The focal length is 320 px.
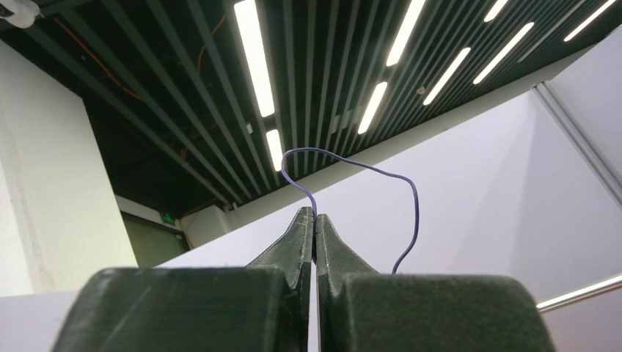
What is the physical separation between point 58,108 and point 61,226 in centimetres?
64.2

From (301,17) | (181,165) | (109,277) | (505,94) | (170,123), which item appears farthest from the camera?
(505,94)

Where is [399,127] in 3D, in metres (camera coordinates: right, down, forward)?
(1.084, -0.681, 4.150)

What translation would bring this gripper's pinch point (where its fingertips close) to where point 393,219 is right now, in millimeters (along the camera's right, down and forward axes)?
(194, 83, 646)

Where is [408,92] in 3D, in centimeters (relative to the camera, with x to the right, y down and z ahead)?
(100.0, -93.7, 342.3)

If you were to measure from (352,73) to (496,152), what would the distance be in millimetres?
1980

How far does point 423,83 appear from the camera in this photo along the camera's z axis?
3.363 meters

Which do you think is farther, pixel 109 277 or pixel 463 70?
pixel 463 70

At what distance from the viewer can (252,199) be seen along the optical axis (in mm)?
4055

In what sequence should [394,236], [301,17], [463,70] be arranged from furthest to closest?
[463,70] → [301,17] → [394,236]

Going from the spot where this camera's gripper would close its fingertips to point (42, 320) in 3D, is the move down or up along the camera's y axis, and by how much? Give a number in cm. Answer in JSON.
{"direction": "down", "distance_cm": 19.0}

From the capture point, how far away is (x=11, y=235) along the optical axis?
2.742ft

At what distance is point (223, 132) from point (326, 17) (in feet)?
3.801

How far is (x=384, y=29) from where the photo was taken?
2.295 metres

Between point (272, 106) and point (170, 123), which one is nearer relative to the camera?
point (170, 123)

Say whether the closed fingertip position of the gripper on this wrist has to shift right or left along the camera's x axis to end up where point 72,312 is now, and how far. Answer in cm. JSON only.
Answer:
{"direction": "left", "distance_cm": 2.4}

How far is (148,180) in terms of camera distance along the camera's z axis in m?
2.713

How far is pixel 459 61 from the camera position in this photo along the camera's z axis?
3.202 meters

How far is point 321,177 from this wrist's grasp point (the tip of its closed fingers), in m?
3.943

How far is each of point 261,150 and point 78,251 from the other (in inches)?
85.52

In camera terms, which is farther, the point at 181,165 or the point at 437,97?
the point at 437,97

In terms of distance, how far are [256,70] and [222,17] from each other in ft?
1.422

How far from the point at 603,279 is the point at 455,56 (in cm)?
288.9

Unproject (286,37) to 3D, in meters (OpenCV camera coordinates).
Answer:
(-0.186, -0.868, 1.937)

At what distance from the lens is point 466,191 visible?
81.6 cm

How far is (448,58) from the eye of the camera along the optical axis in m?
3.133

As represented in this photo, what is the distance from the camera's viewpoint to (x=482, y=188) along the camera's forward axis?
818 mm
